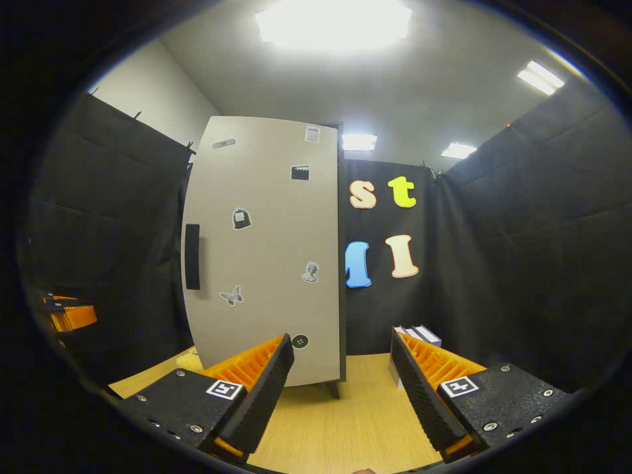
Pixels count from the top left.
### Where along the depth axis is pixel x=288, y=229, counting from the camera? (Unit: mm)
466mm, roughly.

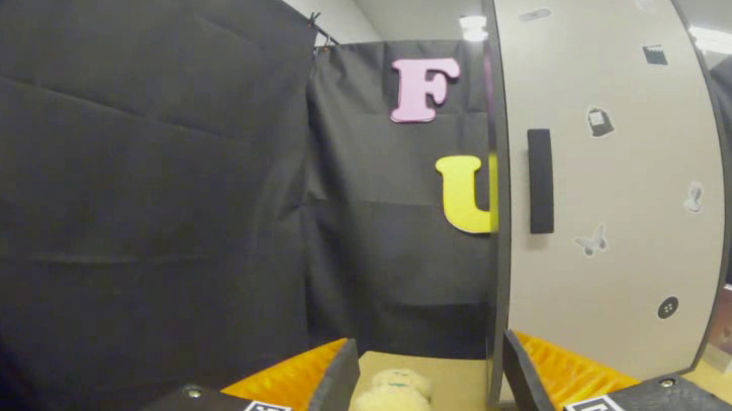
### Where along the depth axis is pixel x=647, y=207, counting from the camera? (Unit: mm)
302mm, roughly.

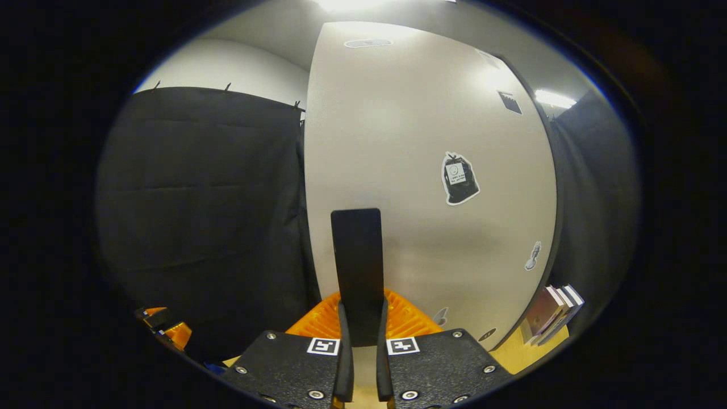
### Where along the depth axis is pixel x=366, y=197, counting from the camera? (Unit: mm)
164mm, roughly.

